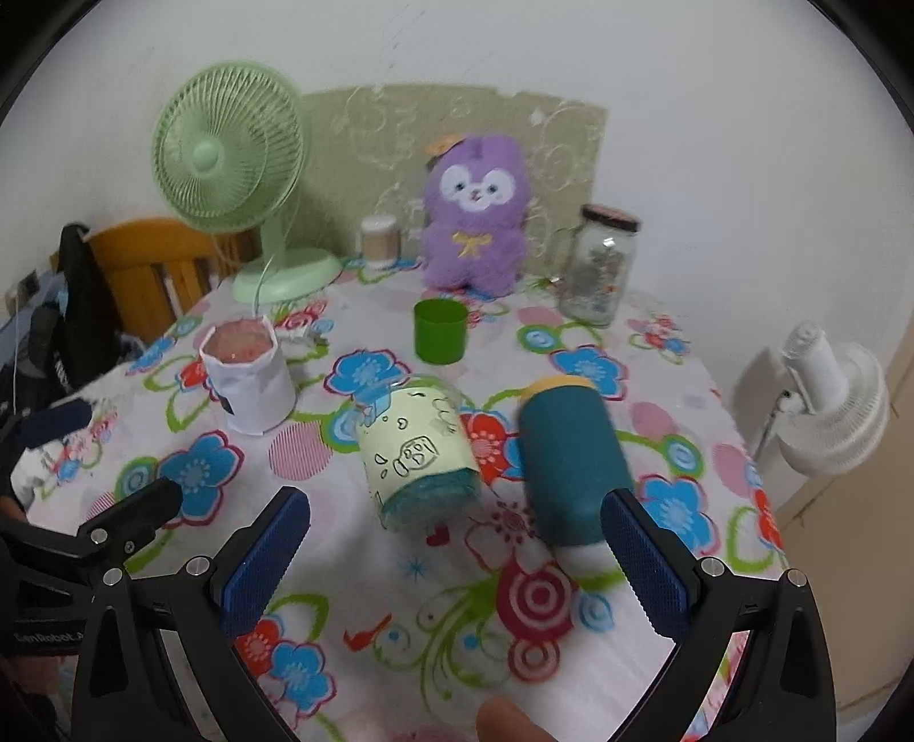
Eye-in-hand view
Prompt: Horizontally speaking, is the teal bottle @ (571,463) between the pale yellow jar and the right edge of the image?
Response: Yes

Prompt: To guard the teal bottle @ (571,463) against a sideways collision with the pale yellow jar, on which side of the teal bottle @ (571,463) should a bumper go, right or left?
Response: Left

